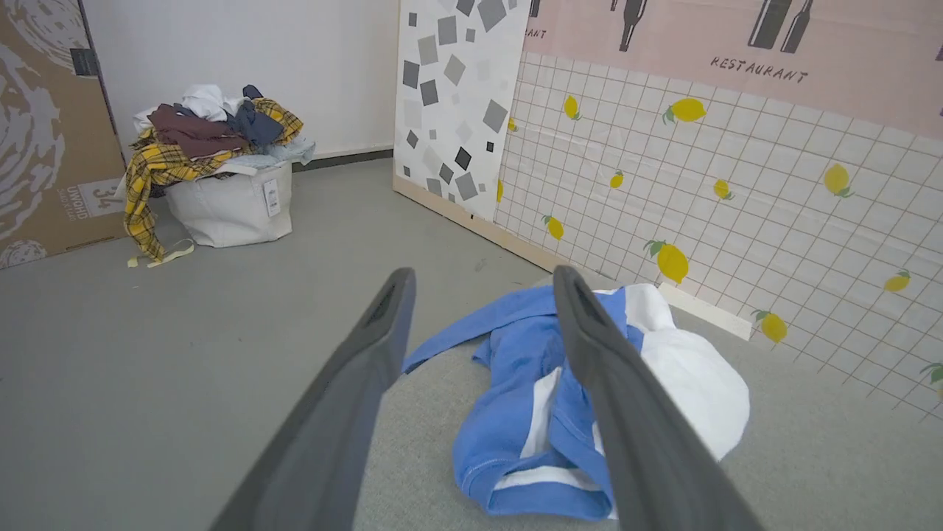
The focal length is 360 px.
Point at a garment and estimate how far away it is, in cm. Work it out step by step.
Location: (204, 137)
Edges: (189, 156), (201, 118)
Size in pixels = √((201 − 189)² + (156 − 118)²) = 40 px
Actual size ≈ 10.8 cm
Distance = focal length × actual size ÷ size in pixels = 360 × 10.8 ÷ 40 = 97.2 cm
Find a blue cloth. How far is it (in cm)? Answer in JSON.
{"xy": [528, 462], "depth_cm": 25.1}
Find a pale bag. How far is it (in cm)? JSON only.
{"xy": [230, 209], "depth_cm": 110.0}
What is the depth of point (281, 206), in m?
1.223
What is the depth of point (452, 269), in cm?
120.8
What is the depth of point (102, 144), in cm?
99.7
